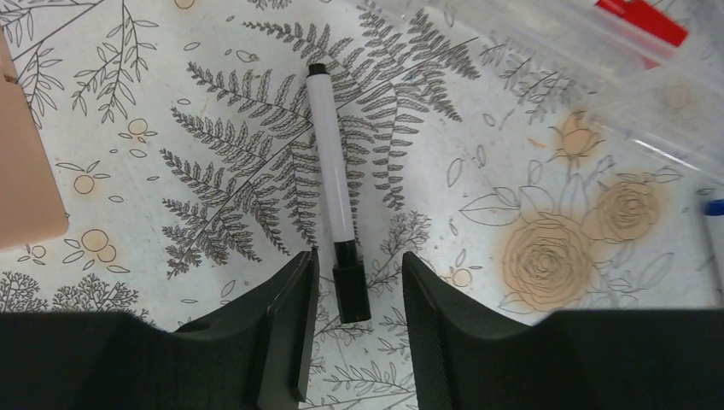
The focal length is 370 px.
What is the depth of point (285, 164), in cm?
15.5
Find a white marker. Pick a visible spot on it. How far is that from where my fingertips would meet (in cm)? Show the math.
Where the fingertips would meet: at (358, 255), depth ≈ 14.9 cm
White marker: at (350, 281), depth ≈ 15.0 cm
Forward = object depth - fingertip depth = 15.0 - 14.9 = 0.1 cm
Right of the fingertips ≈ -0.3 cm
Down from the fingertips ≈ 1.1 cm
Straight-line distance = √(forward² + right² + down²) = √(0.1² + (-0.3)² + 1.1²) = 1.1 cm
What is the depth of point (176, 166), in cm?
15.4
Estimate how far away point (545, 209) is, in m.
0.158
